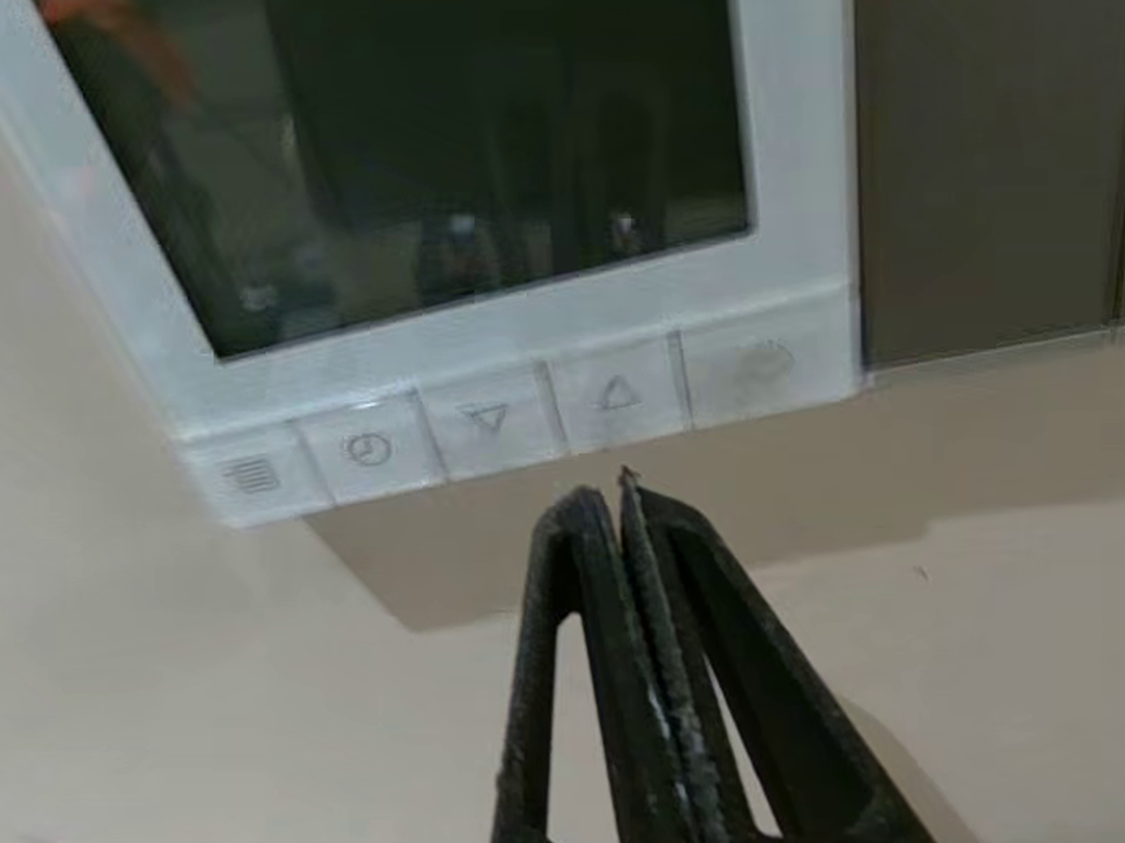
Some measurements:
Operator: Which one, the up-triangle button at 617,397 or the panel at 794,149, is not the rightmost of the two?
Robot: The up-triangle button
Operator: When the panel at 794,149 is pulled away from the up-triangle button at 617,397, which side of the panel at 794,149 goes first, left or right?
Robot: Right
